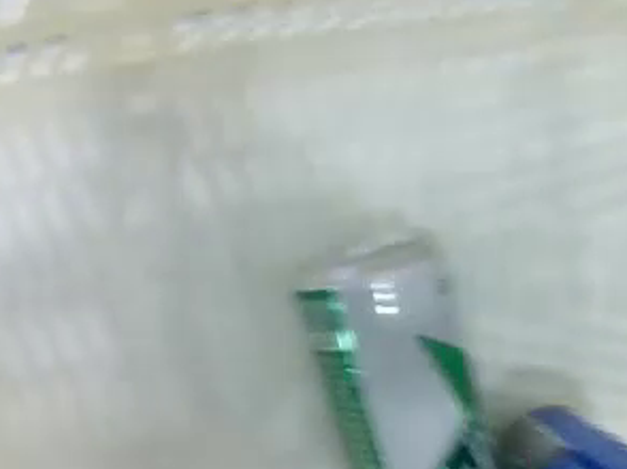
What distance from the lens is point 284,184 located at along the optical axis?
0.911ft

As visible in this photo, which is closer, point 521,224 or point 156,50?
point 156,50

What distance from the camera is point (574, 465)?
0.799 feet

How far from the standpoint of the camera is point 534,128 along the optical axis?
0.938ft

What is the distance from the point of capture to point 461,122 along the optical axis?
0.28 metres

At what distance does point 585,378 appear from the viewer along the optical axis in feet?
0.99

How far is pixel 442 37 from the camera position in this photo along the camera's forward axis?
0.28 metres

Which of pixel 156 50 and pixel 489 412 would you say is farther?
pixel 489 412

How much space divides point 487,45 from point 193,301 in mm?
144

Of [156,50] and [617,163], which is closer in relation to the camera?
[156,50]

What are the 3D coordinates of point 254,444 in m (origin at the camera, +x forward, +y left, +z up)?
(0.286, 0.023, -0.080)

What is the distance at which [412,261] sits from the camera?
254 millimetres

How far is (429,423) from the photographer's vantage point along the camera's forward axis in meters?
0.24

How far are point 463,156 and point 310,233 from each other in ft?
0.21

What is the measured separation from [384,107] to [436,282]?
0.07 meters

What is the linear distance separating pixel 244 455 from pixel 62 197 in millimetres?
118

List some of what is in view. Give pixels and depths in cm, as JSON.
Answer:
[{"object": "green can", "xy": [406, 431], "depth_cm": 24.3}]

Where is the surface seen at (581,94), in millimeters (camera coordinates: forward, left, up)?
(287, -103, 57)
